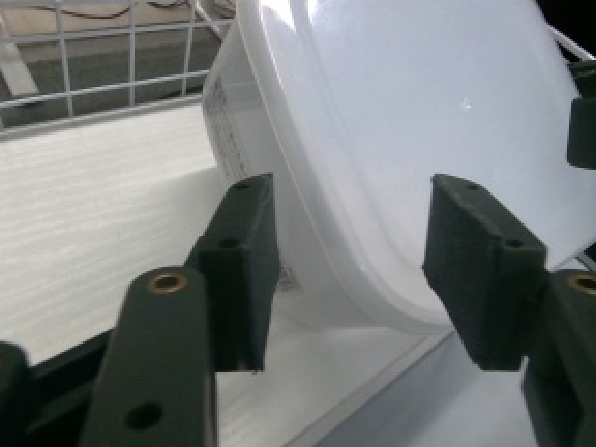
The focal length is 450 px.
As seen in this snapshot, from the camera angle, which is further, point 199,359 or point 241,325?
point 241,325

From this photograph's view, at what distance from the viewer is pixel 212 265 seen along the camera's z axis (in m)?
0.081

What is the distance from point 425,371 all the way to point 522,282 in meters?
0.336

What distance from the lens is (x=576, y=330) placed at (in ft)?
0.210

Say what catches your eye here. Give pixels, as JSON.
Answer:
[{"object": "container", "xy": [423, 131]}]

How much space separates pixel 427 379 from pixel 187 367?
1.202 feet

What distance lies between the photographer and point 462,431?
0.361 m

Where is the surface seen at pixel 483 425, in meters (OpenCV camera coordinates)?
(0.157, 0.171, 0.369)

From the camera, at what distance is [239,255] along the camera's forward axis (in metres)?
0.080

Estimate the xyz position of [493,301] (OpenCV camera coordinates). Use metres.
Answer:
(0.036, 0.014, 0.081)

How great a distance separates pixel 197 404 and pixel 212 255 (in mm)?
33

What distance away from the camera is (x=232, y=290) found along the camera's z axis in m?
0.081

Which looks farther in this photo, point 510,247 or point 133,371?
point 510,247

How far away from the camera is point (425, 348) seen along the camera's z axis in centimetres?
38.8

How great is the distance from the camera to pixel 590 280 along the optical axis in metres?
0.076

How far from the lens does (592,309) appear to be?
0.223 feet

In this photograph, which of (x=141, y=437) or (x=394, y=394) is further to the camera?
(x=394, y=394)

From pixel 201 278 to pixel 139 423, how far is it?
3.0 centimetres
